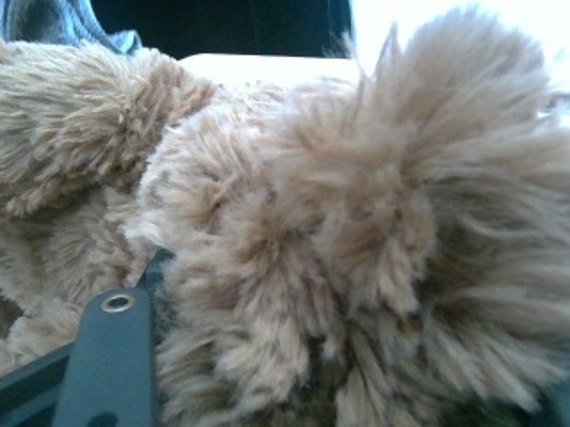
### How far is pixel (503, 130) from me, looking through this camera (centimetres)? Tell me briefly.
In this image, the depth of pixel (503, 130) is roughly 6.5 centimetres.

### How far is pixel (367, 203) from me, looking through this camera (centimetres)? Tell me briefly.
In this image, the depth of pixel (367, 203) is roughly 6.7 centimetres.

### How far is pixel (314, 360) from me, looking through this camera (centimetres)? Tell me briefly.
In this image, the depth of pixel (314, 360) is roughly 6.8 centimetres.

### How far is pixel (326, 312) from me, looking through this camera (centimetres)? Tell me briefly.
In this image, the depth of pixel (326, 312) is roughly 6.8 centimetres.

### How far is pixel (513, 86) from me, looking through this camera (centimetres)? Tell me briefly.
In this image, the depth of pixel (513, 86) is roughly 6.5 centimetres.

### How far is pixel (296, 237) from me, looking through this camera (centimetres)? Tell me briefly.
In this image, the depth of pixel (296, 237) is roughly 7.0 centimetres.

